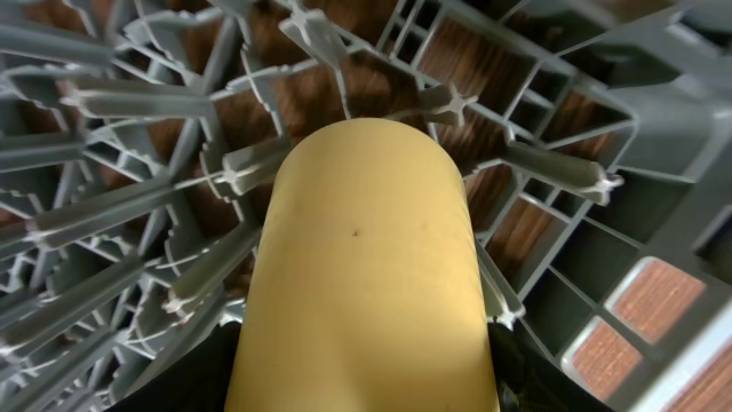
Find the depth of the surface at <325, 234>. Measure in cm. 8.2 cm
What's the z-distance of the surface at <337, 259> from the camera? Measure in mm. 79 mm
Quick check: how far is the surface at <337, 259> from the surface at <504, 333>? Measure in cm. 4.3 cm
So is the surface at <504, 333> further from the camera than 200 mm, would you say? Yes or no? no
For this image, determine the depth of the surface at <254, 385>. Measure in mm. 71 mm
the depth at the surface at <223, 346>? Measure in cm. 8.2 cm
